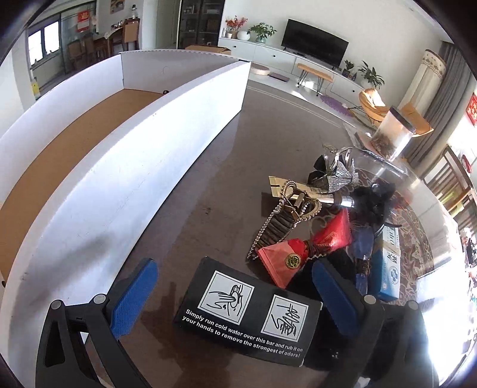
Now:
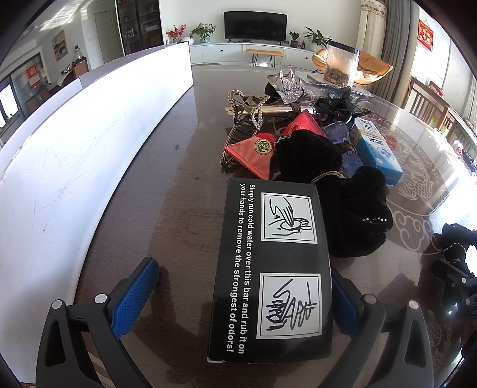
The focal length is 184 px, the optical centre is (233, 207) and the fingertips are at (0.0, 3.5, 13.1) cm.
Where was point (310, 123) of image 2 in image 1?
[343, 230]
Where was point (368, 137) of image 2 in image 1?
[387, 252]
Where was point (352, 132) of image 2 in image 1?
[377, 239]
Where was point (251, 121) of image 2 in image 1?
[292, 219]
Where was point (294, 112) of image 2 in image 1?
[334, 205]
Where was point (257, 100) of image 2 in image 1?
[308, 200]
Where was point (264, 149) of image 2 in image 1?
[293, 264]
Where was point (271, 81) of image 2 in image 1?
[324, 153]
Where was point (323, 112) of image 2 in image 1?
[360, 205]
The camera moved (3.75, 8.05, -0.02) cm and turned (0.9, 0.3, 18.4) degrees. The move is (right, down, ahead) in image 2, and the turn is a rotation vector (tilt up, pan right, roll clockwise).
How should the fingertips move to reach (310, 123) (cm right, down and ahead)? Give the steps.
In image 1: (343, 230)
Lens distortion: too large to triangulate
Estimated depth ≈ 18.2 cm
Right of the camera ≈ 8.8 cm
Down from the camera ≈ -9.6 cm
From the fingertips = (right, down, depth) − fingertips = (8.8, -9.6, 18.2) − (0.0, 3.5, 13.1) = (8.8, -13.1, 5.1) cm
Between the fingers? no
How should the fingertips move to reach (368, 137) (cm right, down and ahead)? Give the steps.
In image 1: (387, 252)
Lens distortion: too large to triangulate
Estimated depth ≈ 16.8 cm
Right of the camera ≈ 16.5 cm
Down from the camera ≈ -8.5 cm
From the fingertips = (right, down, depth) − fingertips = (16.5, -8.5, 16.8) − (0.0, 3.5, 13.1) = (16.5, -12.0, 3.7) cm
Between the fingers? no
